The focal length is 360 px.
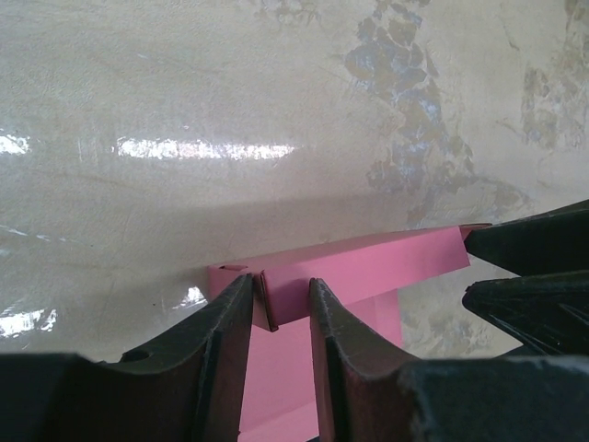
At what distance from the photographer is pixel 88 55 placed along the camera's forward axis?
0.574 feet

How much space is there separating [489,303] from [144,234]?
6.84 inches

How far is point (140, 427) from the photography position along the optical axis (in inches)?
1.89

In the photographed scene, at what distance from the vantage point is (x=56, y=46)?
6.62 inches

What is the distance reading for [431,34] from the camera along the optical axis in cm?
29.3

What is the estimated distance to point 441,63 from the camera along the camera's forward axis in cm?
30.0

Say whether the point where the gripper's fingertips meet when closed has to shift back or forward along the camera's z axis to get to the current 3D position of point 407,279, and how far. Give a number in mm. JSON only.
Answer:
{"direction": "forward", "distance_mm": 27}

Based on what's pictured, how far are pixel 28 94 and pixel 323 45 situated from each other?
17.3 cm

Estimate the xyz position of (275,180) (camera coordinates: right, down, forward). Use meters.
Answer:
(-0.016, -0.027, 0.229)

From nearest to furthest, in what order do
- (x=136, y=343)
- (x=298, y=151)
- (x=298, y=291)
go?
(x=298, y=291) < (x=136, y=343) < (x=298, y=151)

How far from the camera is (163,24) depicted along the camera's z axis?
191mm

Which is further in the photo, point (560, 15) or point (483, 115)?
point (560, 15)

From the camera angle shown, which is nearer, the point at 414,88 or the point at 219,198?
the point at 219,198

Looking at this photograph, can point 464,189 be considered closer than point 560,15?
Yes

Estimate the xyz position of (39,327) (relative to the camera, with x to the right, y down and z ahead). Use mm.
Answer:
(-126, 50, 170)

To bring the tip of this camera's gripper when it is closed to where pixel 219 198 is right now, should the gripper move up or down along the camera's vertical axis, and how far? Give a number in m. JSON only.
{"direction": "up", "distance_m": 0.039}

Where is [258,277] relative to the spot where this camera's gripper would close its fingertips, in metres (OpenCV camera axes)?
(-0.008, -0.003, -0.007)

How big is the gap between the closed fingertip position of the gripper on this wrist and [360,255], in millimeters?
40

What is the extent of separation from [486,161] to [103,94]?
1.044 ft

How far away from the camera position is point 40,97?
166mm

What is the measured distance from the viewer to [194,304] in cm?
20.7

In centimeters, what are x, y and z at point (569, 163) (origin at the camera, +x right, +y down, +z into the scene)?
(31.7, -7.1, 41.8)

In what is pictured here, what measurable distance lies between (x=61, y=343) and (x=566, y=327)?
0.232 metres

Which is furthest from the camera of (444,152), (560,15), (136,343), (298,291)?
(560,15)

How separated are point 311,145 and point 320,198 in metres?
0.036

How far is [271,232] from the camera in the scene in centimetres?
22.9

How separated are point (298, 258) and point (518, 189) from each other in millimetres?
306
